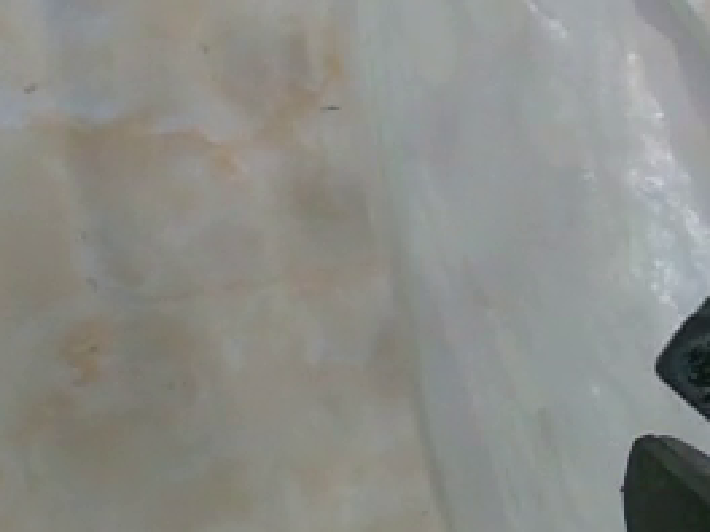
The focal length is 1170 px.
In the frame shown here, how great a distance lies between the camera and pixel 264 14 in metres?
0.31

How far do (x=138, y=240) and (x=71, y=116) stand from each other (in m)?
0.03

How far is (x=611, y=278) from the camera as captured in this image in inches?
7.22

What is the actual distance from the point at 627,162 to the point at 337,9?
6.18 inches

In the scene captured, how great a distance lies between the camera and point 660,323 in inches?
7.14

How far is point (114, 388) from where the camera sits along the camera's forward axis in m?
0.27

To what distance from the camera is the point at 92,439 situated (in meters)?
0.26

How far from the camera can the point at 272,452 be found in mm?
290

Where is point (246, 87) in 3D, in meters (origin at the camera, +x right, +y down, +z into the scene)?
(-0.029, -0.046, 0.300)

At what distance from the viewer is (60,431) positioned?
26.0cm

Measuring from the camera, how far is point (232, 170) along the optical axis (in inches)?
11.59

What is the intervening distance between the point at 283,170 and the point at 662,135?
0.463ft

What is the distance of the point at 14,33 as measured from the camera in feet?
0.88

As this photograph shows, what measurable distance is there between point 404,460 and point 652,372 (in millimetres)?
136

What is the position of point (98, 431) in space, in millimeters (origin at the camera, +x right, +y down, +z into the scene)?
(-60, 38, 265)

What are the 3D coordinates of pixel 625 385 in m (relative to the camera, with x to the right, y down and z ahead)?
(0.043, 0.019, 0.187)
